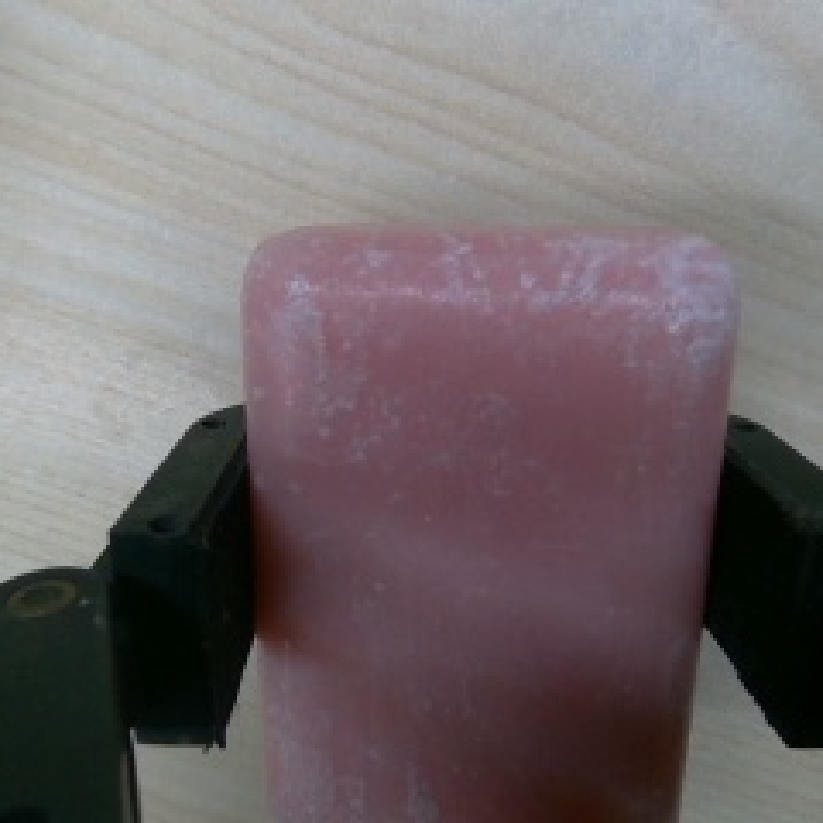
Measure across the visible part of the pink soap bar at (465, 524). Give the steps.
Actual size ≈ 4.7 cm
Edges: (255, 524), (711, 524)
Apparent size = 711 − 255 = 456 px
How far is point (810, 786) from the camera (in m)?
0.125
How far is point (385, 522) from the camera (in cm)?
7.4
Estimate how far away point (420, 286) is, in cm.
6.9
